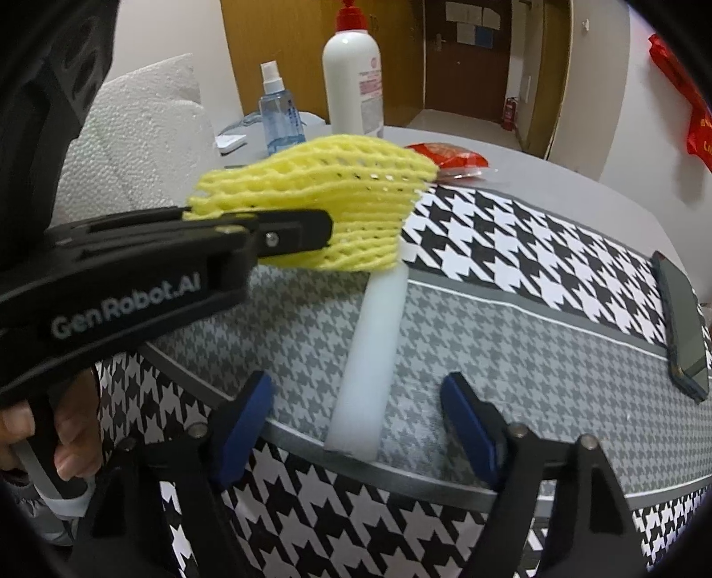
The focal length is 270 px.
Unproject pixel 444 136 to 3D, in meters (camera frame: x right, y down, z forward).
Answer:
(0.118, -0.224, 0.306)

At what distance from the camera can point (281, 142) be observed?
0.273 metres

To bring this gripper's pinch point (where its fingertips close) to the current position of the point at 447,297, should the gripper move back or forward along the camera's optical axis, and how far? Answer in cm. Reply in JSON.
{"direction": "forward", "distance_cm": 2.4}

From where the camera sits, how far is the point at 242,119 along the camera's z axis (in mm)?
1227

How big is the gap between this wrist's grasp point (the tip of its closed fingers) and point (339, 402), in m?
0.019

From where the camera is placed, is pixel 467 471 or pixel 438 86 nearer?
pixel 467 471

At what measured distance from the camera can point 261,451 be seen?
108 mm

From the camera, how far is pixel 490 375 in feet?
0.401

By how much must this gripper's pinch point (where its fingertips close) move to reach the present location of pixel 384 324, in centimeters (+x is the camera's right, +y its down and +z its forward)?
(1.3, -2.6, 0.5)

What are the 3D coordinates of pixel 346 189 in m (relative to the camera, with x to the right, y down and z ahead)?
(-0.005, -0.050, 0.113)

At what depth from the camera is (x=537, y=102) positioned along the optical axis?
1.486m

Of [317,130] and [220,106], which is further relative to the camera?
[220,106]

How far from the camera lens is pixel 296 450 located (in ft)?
0.356

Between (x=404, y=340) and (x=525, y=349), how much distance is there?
0.226 ft

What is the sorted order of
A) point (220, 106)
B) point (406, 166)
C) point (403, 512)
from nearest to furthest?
point (403, 512) → point (406, 166) → point (220, 106)

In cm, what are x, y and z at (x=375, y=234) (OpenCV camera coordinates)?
(0.9, -3.5, 13.6)

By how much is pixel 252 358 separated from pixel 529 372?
0.491 ft

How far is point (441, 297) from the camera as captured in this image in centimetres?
15.3

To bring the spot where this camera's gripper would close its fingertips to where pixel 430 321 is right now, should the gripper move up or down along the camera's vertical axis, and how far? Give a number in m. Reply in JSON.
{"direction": "up", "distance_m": 0.026}

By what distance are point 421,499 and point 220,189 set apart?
0.496ft

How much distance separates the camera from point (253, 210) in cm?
9.6

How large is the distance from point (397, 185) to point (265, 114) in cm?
23.6

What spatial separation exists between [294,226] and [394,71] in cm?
244.8

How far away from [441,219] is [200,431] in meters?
0.201

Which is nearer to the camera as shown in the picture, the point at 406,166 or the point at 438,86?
the point at 406,166

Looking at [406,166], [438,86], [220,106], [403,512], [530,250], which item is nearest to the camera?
[403,512]

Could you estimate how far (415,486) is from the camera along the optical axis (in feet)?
0.313
